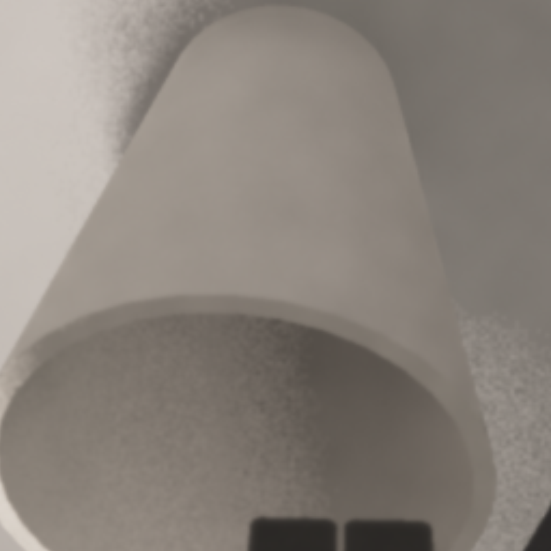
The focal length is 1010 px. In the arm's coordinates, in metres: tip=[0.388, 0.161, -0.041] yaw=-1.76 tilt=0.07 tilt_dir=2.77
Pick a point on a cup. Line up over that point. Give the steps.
Cup: pixel (229, 399)
Going straight down, the gripper lands at: (347, 249)
Offset right in the picture ≈ -0.022 m
Offset up in the picture ≈ -0.054 m
Picture right, in the arm's axes = (cos(yaw), sin(yaw)) = (cos(-1.76), sin(-1.76)) = (-0.188, -0.982)
Picture up, in the arm's axes = (-sin(yaw), cos(yaw)) = (0.982, -0.188)
Move = offset right · picture right + offset up · picture up = -0.022 · (-0.188, -0.982) + (-0.054) · (0.982, -0.188) = (-0.049, 0.032) m
Goal = tip + move = (0.388, 0.161) + (-0.049, 0.032) = (0.339, 0.193) m
Length of the move = √((-0.049)² + 0.032²) = 0.059 m
Lined up before moving (within 0.02 m)? 0.059 ≥ 0.02, so no
